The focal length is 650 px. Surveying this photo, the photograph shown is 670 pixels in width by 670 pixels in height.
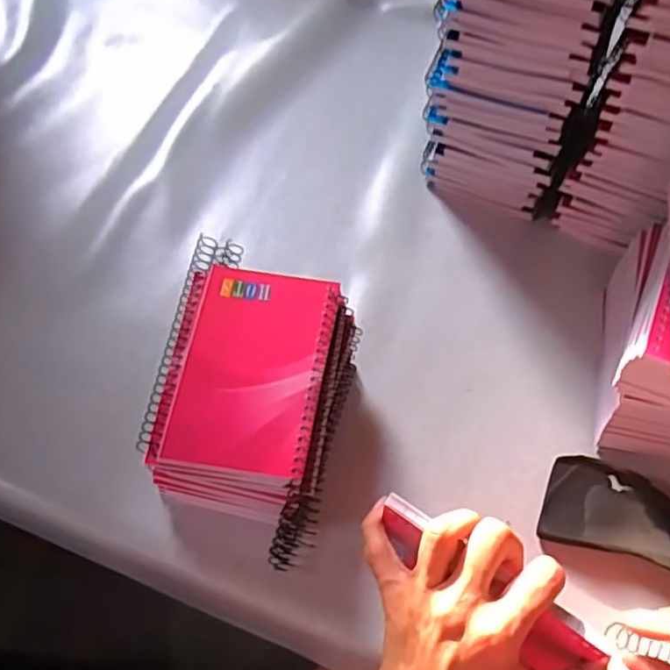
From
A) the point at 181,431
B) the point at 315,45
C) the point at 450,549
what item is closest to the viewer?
the point at 450,549

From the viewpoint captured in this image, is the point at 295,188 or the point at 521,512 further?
the point at 295,188

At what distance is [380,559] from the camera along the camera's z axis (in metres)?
0.33

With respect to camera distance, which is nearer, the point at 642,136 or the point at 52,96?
the point at 642,136

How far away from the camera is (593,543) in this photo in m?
0.37

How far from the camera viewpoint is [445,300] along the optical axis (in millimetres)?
490

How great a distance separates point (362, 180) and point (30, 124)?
272 millimetres

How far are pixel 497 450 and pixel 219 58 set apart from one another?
418mm

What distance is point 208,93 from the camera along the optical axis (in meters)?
0.60

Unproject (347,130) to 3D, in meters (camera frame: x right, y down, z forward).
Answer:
(0.013, -0.158, 0.575)

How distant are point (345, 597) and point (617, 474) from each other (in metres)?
0.19

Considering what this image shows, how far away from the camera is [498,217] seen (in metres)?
0.53

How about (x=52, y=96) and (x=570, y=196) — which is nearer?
(x=570, y=196)

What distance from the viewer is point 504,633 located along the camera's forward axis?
10.88 inches

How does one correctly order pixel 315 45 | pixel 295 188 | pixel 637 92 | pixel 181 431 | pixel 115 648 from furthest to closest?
1. pixel 115 648
2. pixel 315 45
3. pixel 295 188
4. pixel 637 92
5. pixel 181 431

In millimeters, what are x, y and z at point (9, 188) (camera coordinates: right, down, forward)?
(-253, -105, 552)

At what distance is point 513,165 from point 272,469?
0.29m

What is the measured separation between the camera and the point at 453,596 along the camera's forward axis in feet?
0.95

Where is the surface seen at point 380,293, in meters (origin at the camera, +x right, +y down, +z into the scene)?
(0.035, -0.025, 0.494)

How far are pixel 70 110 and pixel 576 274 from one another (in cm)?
42.9

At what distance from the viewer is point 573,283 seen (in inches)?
20.48

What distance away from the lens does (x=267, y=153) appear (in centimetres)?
56.8

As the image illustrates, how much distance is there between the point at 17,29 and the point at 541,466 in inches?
22.63
